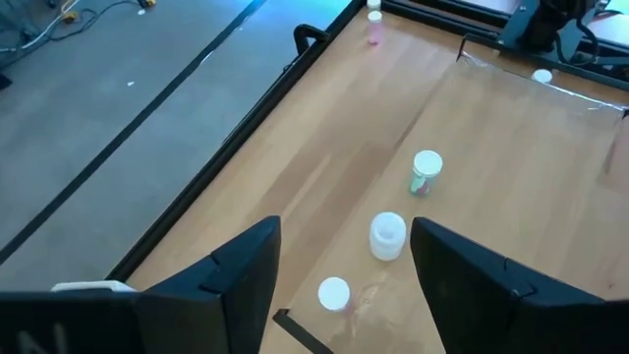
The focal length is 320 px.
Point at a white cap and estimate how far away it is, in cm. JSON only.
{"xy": [332, 288], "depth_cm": 26.3}
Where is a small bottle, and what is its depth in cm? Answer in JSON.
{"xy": [374, 18], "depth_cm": 62.5}
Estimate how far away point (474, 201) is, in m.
0.343
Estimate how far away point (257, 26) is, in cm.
207.9
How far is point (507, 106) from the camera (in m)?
0.389
